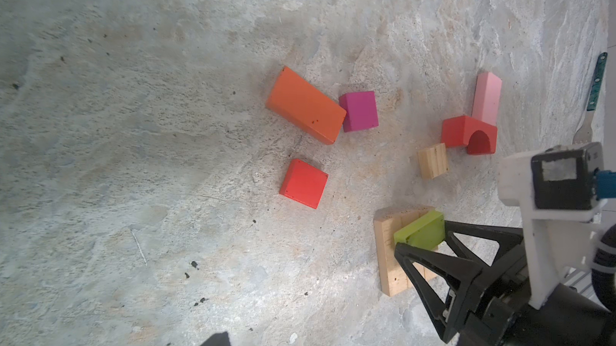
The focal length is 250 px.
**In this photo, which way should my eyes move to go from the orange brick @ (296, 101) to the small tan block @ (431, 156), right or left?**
Right.

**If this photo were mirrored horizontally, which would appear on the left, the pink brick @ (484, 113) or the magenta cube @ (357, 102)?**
The pink brick.

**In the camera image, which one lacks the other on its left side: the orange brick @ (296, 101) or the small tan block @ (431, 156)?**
The orange brick.

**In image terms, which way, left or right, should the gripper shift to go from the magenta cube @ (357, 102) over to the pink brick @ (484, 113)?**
Right.

